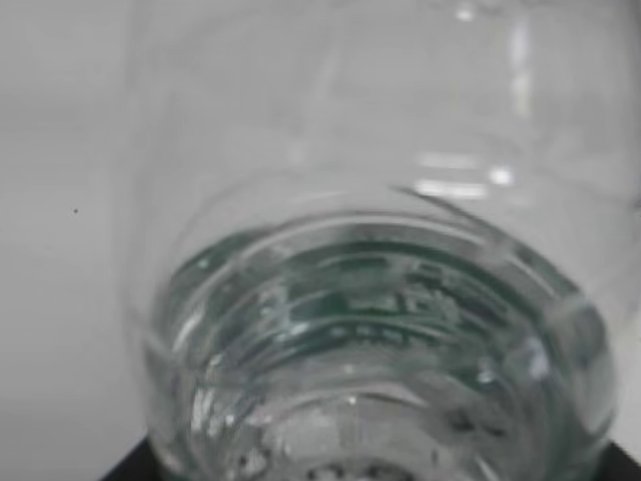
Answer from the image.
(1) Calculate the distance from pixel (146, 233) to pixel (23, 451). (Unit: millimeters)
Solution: roughly 100 millimeters
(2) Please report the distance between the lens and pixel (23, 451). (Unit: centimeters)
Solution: That's 19.0 centimeters.
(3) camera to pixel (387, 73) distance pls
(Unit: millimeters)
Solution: Somewhere near 393 millimeters.
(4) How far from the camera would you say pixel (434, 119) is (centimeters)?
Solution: Somewhere near 35.0 centimeters.
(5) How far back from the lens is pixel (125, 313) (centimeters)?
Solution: Roughly 23.4 centimeters.
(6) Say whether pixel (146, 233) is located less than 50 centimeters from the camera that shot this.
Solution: Yes.
